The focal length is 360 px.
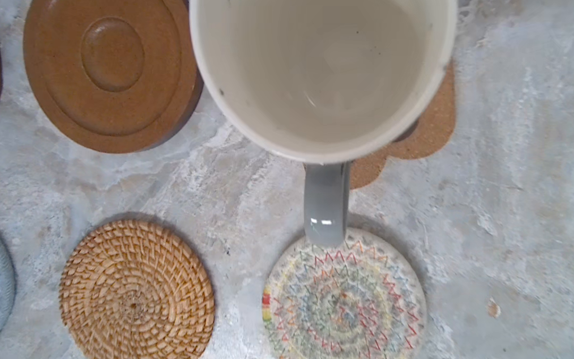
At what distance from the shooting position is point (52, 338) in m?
0.28

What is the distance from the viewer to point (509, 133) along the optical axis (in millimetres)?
194

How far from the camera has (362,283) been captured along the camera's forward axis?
22.2cm

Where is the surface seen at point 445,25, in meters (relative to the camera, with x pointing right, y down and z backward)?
(0.047, -0.042, -0.099)

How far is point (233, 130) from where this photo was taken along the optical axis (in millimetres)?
234

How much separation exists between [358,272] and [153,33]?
0.18 metres

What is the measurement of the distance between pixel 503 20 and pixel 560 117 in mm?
62

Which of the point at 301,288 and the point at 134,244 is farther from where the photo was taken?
the point at 134,244

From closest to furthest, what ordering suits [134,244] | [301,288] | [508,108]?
[508,108] < [301,288] < [134,244]

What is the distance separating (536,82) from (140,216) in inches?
10.21

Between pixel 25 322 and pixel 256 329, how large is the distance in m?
0.17

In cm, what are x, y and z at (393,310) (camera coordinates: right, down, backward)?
(6.7, 7.7, -21.8)

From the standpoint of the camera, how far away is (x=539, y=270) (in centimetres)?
20.0

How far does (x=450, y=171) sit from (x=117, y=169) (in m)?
0.21

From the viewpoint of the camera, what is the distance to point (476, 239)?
0.21 metres

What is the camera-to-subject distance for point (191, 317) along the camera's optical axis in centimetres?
25.1

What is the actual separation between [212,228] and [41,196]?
0.12 meters

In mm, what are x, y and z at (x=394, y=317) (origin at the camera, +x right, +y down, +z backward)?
(68, 82, -218)

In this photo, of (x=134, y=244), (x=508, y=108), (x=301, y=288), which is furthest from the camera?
(x=134, y=244)

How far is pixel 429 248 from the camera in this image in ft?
0.70

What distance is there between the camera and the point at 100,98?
0.24 meters

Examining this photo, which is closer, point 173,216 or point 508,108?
point 508,108

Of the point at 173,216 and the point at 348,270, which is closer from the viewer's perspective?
the point at 348,270
